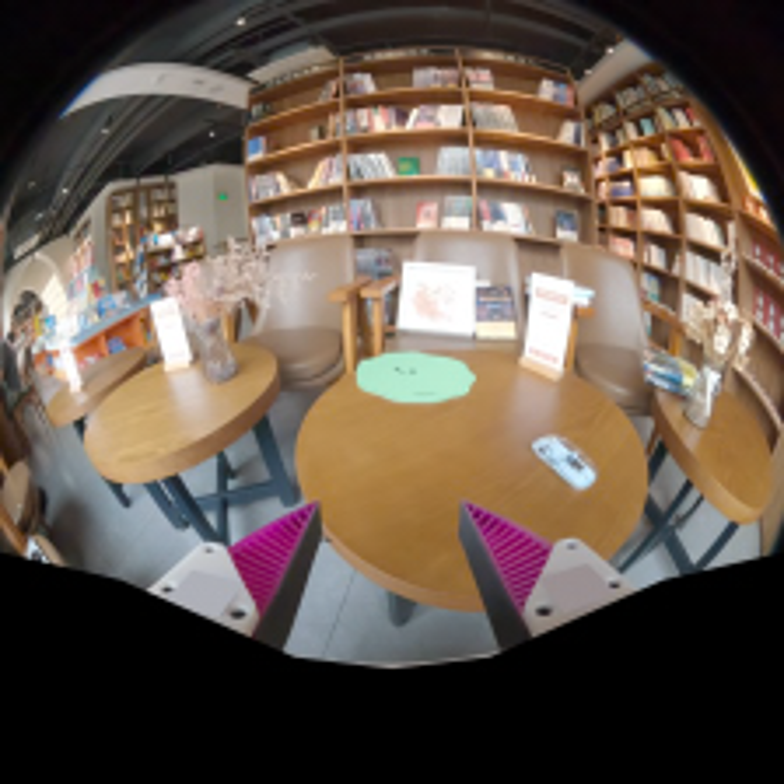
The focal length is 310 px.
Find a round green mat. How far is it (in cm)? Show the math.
Position in the image: (414, 376)
Endpoints: (358, 378), (474, 378)
Apparent size = 474 - 358 = 116 px
Actual size: about 24.2 cm
Depth = focal length * actual size / apparent size = 310 * 24.2 / 116 = 64.7 cm
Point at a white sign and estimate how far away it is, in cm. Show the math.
Position in the image: (439, 302)
Endpoints: (400, 299), (474, 299)
Apparent size = 474 - 400 = 74 px
Actual size: about 29.2 cm
Depth = focal length * actual size / apparent size = 310 * 29.2 / 74 = 122.3 cm
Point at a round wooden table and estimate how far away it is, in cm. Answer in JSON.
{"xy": [421, 474], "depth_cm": 39.8}
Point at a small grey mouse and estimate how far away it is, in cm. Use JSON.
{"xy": [565, 460], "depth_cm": 37.8}
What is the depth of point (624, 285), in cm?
100.9
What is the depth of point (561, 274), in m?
1.070
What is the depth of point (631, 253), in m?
2.297
